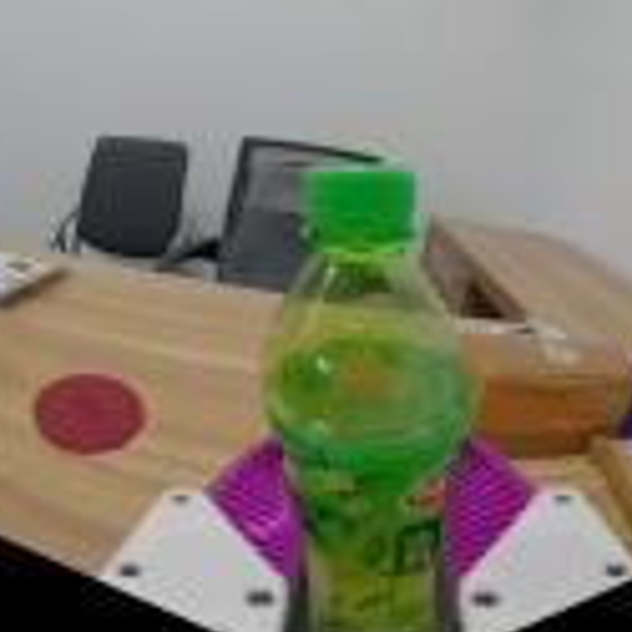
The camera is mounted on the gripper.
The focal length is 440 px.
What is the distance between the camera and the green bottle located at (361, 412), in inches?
3.5 in
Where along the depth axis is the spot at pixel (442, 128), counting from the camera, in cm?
138.3 cm
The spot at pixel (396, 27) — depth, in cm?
124.6 cm
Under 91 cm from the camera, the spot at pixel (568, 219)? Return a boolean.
false
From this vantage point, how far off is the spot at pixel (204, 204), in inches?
60.1 in
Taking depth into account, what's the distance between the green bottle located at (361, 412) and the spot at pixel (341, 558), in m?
0.053 m
